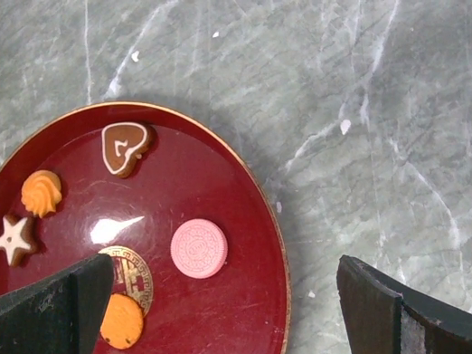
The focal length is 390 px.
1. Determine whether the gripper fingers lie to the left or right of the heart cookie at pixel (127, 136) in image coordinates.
right
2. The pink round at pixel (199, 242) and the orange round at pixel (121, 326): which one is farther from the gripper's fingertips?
the orange round
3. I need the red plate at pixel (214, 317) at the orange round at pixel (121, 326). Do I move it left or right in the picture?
left
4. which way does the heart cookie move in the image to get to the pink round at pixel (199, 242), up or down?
down
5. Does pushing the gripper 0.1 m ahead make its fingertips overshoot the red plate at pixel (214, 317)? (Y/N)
Y
